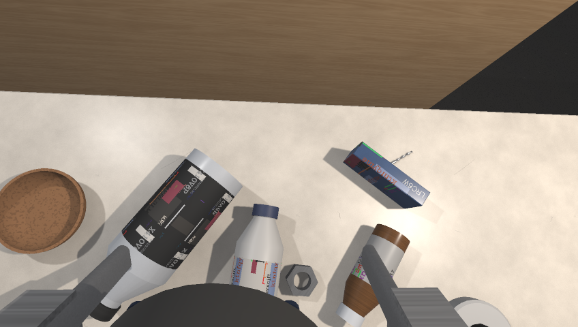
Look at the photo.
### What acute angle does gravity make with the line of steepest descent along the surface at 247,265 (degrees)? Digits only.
67

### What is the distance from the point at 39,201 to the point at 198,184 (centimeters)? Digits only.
20.3

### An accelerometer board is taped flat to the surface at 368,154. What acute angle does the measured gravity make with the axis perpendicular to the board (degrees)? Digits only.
0

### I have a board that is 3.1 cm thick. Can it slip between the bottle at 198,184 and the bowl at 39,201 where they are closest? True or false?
True

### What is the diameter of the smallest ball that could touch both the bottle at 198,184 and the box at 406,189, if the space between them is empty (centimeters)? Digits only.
13.5

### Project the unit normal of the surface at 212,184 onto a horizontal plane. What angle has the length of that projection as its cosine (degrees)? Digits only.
67

